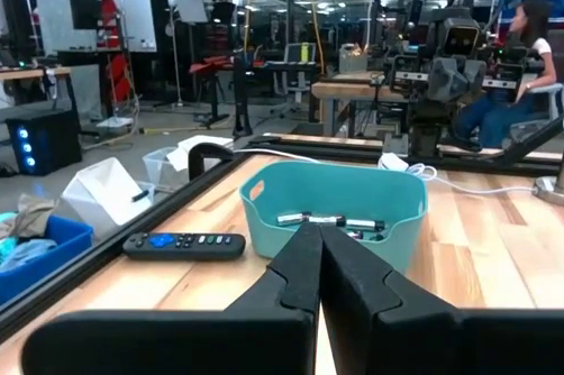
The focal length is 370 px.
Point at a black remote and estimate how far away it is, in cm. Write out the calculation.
Position in the image: (148, 246)
Endpoints: (124, 247), (244, 247)
Size in the image = 244 - 124 = 120 px
Actual size ≈ 12.8 cm
Depth = focal length · actual size / size in the image = 370 · 12.8 / 120 = 39.5 cm
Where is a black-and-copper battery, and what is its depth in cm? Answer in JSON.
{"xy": [288, 219], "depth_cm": 45.0}
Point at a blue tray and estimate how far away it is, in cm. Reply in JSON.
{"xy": [361, 193], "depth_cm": 45.8}
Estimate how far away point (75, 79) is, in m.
2.892
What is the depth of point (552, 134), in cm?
56.6
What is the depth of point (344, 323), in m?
0.074
